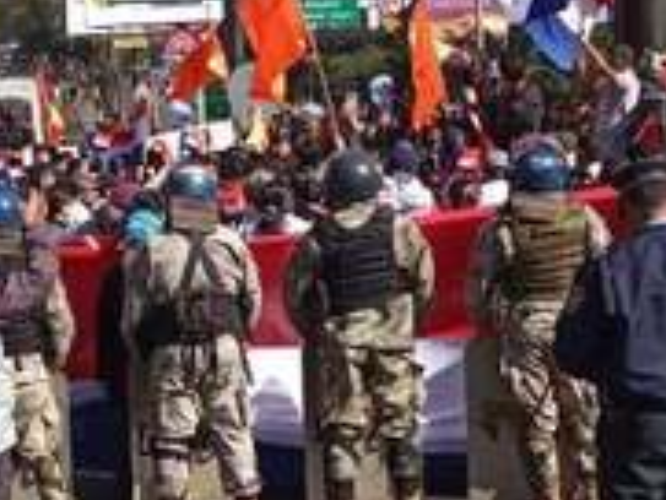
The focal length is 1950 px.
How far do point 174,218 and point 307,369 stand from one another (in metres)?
0.97

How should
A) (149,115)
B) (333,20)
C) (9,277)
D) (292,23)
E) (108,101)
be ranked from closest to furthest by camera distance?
(9,277) → (292,23) → (149,115) → (333,20) → (108,101)

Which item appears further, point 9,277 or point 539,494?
point 539,494

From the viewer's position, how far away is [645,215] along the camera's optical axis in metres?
6.41

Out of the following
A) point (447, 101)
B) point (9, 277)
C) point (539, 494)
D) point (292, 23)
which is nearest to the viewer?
point (9, 277)

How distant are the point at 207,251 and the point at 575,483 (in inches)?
79.2

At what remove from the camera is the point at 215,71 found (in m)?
21.7

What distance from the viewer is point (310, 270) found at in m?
8.32

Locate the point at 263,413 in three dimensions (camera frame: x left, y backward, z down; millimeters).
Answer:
(329, -9191, 769)

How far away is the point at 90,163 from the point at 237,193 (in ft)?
24.6

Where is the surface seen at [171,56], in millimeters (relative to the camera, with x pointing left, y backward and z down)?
(2875, -34626, -3437)

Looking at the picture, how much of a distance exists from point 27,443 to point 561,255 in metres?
2.35

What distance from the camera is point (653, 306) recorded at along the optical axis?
245 inches

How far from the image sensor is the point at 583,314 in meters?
6.35

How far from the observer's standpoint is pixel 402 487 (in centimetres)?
856

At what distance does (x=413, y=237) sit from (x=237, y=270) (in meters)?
0.78

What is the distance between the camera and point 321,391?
8.47m

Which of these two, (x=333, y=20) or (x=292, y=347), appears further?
(x=333, y=20)

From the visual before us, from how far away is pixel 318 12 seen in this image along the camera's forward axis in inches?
1796

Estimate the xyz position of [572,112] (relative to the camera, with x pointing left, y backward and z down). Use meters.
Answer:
(-1.88, -15.71, -1.09)

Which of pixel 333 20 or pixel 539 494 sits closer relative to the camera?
pixel 539 494

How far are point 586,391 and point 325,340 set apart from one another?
3.81ft

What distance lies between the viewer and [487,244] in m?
8.35
